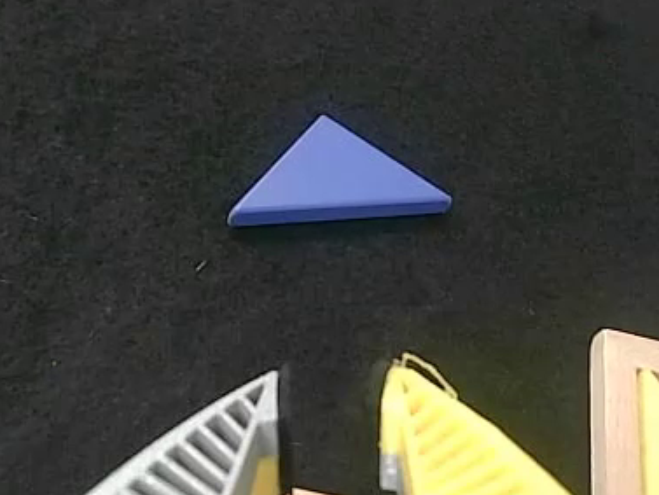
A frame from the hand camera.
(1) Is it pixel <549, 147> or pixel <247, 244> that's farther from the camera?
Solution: Pixel <549, 147>.
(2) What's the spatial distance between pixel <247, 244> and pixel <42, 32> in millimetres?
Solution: 99 mm.
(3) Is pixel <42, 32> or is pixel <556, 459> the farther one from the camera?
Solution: Pixel <42, 32>.
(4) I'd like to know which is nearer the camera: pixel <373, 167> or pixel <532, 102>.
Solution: Pixel <373, 167>.
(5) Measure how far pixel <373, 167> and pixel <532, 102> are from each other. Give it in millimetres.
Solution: 75 mm.
